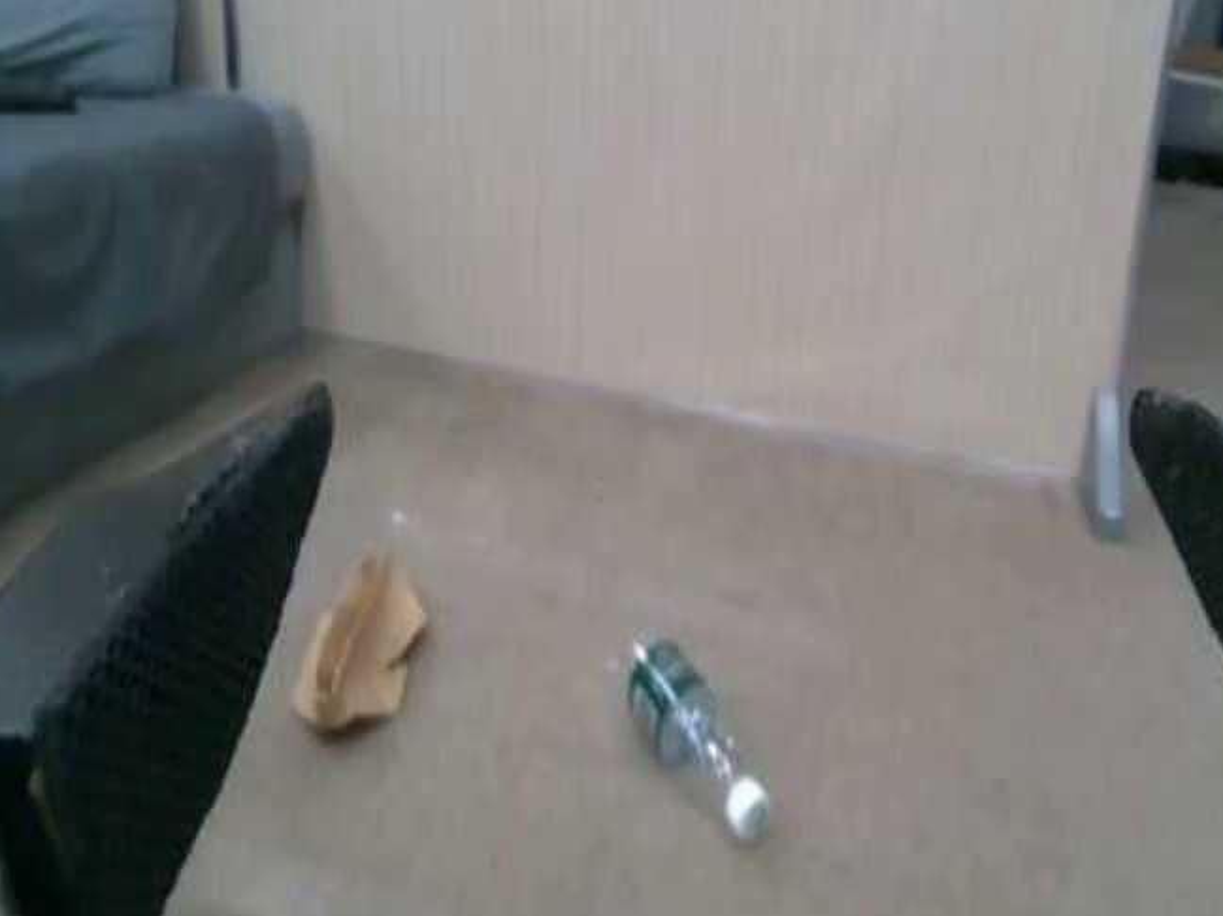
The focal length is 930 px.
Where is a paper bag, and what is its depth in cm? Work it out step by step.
Pixel: (364, 647)
Edge pixels: (316, 632), (407, 662)
Size in the image = sqrt((407 - 316)^2 + (662 - 632)^2) = 96 px
True size ≈ 8.0 cm
Depth = focal length * true size / size in the image = 930 * 8.0 / 96 = 77.5 cm
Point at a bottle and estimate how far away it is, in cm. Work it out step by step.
Pixel: (694, 734)
Edge pixels: (660, 760), (724, 724)
Size in the image = sqrt((724 - 660)^2 + (760 - 724)^2) = 73 px
True size ≈ 5.6 cm
Depth = focal length * true size / size in the image = 930 * 5.6 / 73 = 71.3 cm
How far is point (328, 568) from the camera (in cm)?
91.9
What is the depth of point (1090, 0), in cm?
109.7
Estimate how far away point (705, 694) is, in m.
0.730
